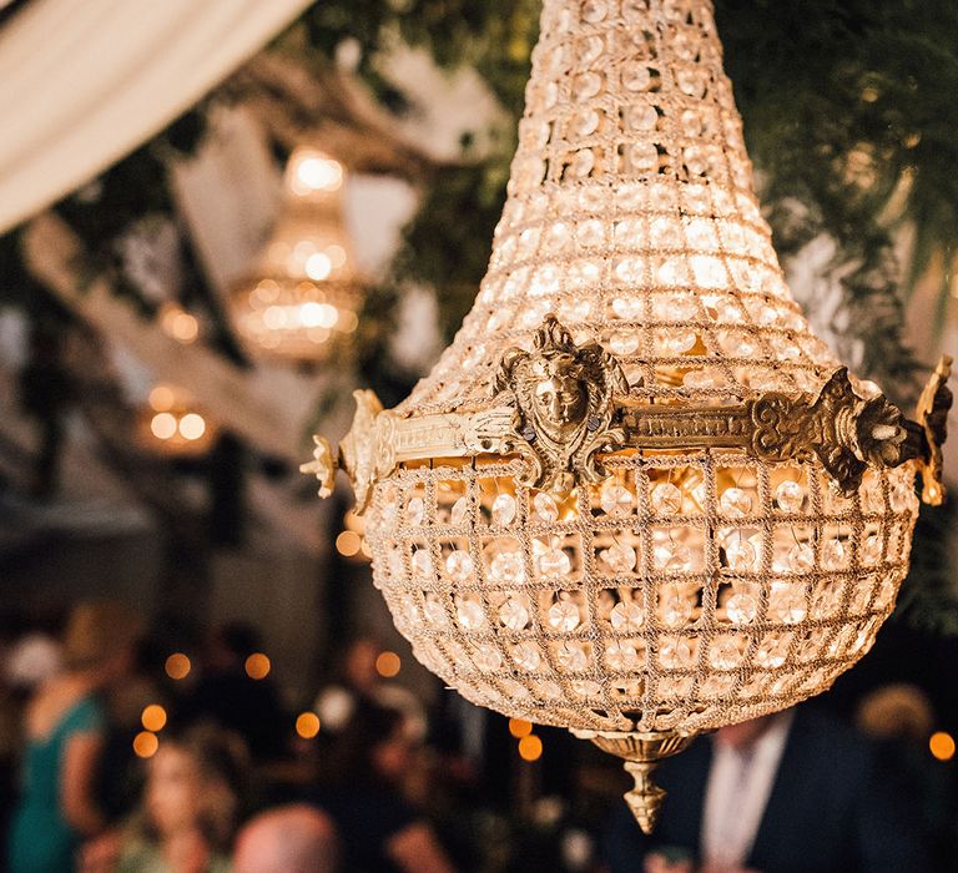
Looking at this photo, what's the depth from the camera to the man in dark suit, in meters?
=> 3.37
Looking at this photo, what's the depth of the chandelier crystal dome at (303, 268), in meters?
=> 4.80
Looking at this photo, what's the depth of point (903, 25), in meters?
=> 2.86
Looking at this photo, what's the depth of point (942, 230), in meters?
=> 2.88
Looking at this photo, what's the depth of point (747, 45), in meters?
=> 2.90
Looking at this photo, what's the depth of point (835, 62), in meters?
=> 2.90
